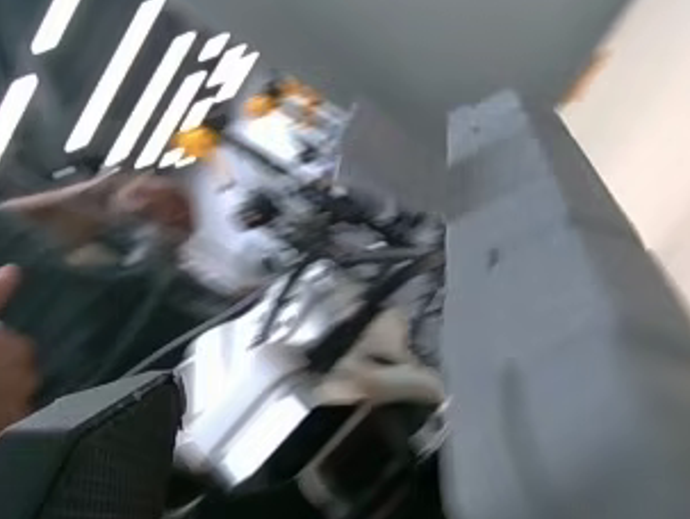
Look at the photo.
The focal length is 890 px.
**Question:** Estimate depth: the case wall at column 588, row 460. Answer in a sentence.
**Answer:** The camera sees the case wall at column 588, row 460 at a depth of 7.6 cm.

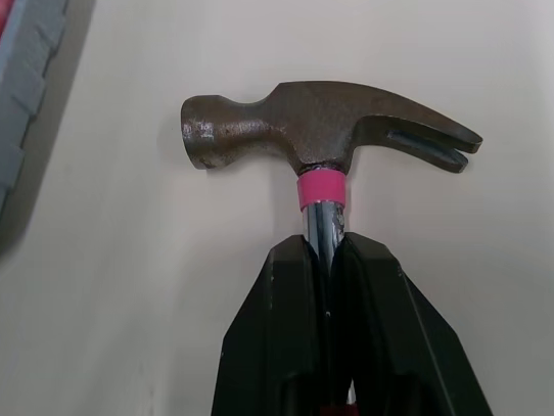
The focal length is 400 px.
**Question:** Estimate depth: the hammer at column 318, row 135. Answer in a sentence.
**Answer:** The camera sees the hammer at column 318, row 135 at a depth of 10.1 cm.

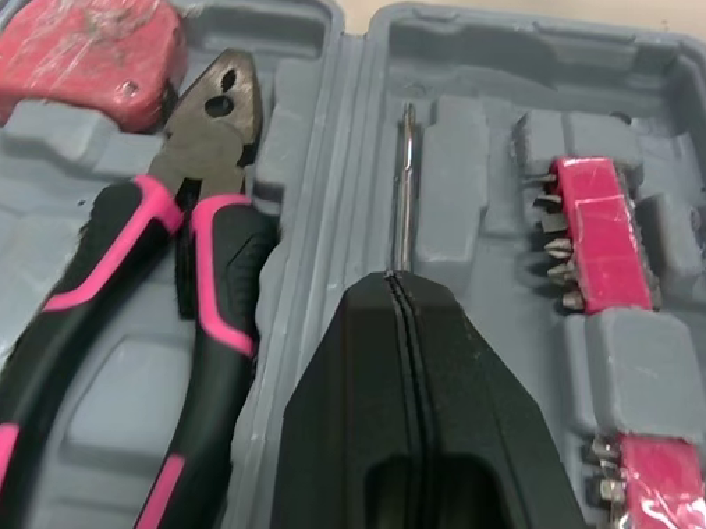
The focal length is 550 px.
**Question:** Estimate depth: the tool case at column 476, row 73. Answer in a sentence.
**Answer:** The camera sees the tool case at column 476, row 73 at a depth of 18.9 cm.

